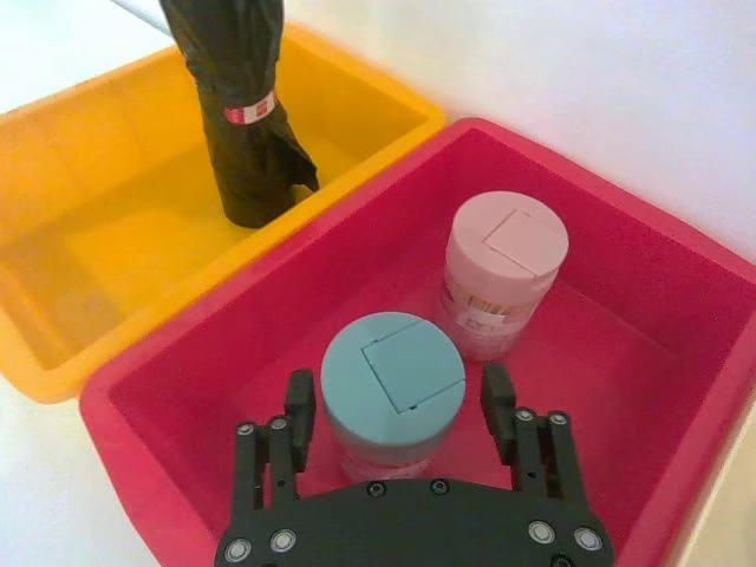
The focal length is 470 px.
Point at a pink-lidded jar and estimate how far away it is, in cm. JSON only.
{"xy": [508, 247], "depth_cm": 19.1}
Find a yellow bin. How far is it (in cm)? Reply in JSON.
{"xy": [116, 233], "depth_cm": 29.5}
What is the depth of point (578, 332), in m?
0.258
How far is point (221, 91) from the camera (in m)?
0.217
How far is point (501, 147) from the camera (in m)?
0.255
